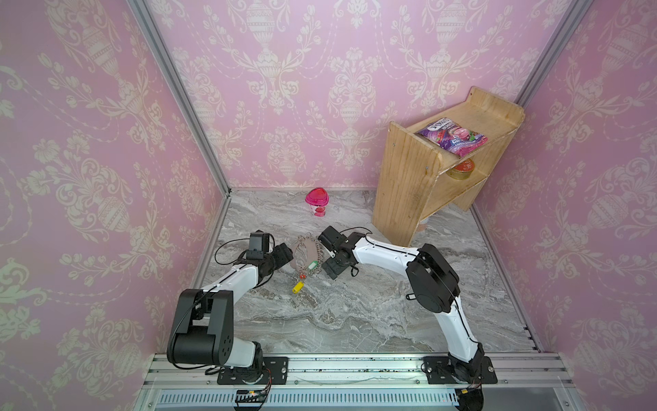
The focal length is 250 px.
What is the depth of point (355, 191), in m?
1.23
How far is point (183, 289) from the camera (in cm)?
92.8
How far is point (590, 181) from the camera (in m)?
0.69
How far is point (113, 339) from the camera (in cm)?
64.0
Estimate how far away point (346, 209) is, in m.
1.16
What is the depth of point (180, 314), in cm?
45.2
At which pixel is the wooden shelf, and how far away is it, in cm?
(416, 181), 75.4 cm
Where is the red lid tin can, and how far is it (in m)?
(462, 171), 0.949 m
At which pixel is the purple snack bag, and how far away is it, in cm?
(448, 135), 73.1 cm
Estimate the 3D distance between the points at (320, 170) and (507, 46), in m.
0.79
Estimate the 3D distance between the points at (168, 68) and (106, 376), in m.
0.89
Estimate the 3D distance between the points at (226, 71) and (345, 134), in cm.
47.6
